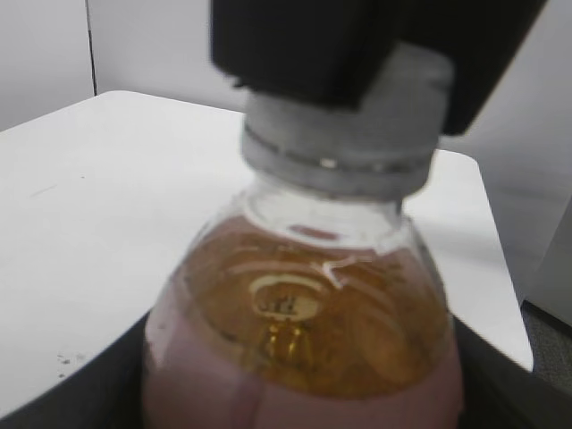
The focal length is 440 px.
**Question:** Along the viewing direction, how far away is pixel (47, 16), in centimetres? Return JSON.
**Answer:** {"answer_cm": 61.9}

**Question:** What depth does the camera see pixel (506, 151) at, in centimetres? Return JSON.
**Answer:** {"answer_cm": 60.6}

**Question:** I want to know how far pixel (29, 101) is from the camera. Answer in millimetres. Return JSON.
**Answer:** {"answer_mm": 639}

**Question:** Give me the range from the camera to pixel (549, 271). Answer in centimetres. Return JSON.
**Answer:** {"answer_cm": 107.0}

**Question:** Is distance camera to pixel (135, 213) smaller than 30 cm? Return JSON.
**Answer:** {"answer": false}

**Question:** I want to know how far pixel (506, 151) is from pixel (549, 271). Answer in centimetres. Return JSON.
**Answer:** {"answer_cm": 61.8}

